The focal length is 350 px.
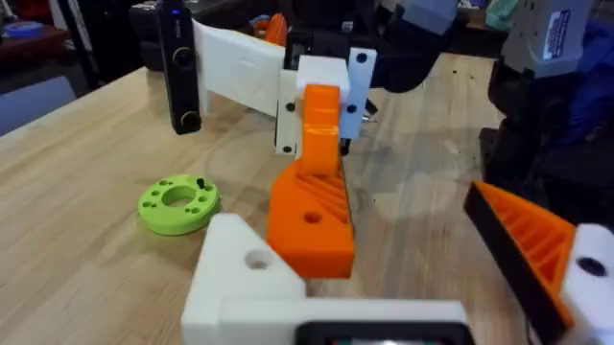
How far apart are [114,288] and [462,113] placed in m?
0.589

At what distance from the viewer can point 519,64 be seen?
14.84 inches

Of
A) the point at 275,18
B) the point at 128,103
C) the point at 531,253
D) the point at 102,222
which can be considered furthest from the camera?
the point at 275,18

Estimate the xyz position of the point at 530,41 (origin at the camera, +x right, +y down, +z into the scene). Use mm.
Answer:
(231, -137, 357)

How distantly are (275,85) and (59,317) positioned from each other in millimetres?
273

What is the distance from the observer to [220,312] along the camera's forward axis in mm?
125

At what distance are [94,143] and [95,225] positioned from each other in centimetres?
18.8

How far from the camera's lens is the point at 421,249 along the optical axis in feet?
1.217

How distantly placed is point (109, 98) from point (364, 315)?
67.9 centimetres

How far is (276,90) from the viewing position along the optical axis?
0.289 meters

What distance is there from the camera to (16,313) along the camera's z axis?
1.000ft

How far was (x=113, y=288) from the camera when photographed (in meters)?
0.326

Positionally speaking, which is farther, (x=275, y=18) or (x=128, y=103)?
(x=275, y=18)

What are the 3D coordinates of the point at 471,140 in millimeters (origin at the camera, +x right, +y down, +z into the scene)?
(264, -56, 551)

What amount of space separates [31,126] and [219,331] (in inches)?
24.78

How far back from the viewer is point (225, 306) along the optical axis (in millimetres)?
130

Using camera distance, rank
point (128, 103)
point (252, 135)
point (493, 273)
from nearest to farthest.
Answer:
point (493, 273) < point (252, 135) < point (128, 103)

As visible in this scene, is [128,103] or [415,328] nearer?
[415,328]

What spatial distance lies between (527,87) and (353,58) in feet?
0.781

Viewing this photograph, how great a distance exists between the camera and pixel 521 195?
0.429m

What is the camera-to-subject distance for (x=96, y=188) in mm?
441

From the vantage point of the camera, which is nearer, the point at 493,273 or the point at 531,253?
the point at 531,253

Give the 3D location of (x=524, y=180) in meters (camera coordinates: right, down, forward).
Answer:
(0.279, 0.006, 0.443)
